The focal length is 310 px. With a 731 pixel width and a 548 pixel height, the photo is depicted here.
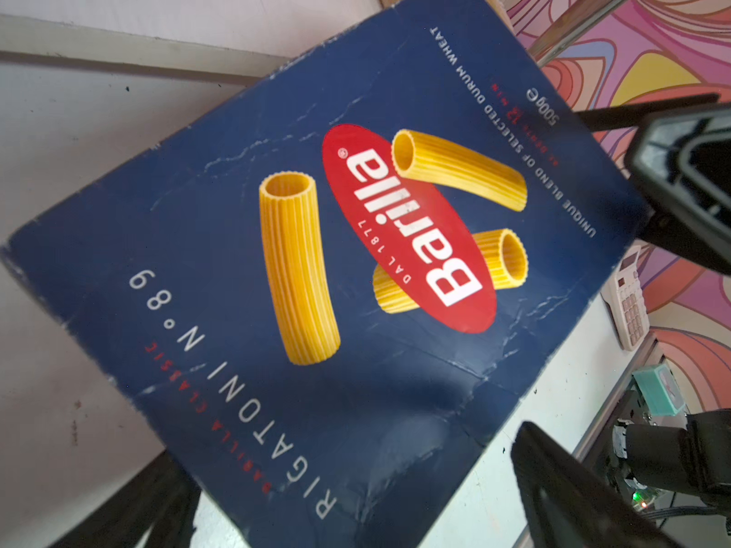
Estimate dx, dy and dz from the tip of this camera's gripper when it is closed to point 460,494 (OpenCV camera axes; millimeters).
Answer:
(78, 114, 153)

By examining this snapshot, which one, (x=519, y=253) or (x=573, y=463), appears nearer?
(x=573, y=463)

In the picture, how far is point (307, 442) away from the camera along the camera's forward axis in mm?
82

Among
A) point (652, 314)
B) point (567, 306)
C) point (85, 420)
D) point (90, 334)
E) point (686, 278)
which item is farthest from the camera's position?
point (652, 314)

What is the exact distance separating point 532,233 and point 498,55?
7.7cm

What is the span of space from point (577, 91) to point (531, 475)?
0.74m

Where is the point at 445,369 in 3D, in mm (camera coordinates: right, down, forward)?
(25, 28, 98)

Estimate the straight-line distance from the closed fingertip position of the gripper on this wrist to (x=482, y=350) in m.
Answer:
0.05

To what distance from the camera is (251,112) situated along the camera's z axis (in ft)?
0.32

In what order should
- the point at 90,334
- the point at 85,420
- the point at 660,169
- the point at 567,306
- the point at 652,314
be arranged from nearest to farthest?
1. the point at 90,334
2. the point at 660,169
3. the point at 567,306
4. the point at 85,420
5. the point at 652,314

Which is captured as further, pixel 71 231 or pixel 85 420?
pixel 85 420

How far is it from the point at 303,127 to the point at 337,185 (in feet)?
0.07

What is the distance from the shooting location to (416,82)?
12.0 centimetres

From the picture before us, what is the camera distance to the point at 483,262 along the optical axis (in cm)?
11.2

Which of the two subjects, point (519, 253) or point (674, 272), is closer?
point (519, 253)

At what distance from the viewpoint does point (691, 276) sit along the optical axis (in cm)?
53.8

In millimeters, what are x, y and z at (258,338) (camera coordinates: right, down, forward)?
(-29, 16, 83)

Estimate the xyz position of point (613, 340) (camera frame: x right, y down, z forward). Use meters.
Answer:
(0.380, 0.095, 0.482)

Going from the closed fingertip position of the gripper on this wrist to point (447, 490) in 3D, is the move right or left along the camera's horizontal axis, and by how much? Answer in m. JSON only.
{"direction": "right", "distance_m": 0.026}

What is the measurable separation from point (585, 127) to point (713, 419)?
14.12 inches

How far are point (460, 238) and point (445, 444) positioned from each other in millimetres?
63

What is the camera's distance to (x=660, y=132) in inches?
3.70

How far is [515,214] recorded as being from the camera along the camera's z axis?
12.1cm

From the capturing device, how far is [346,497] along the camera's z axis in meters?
0.08

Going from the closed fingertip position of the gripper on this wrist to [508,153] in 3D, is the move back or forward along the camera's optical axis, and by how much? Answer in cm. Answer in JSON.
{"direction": "forward", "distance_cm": 3.2}

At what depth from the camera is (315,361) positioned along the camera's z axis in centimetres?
8.6

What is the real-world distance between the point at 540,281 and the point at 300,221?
0.299ft
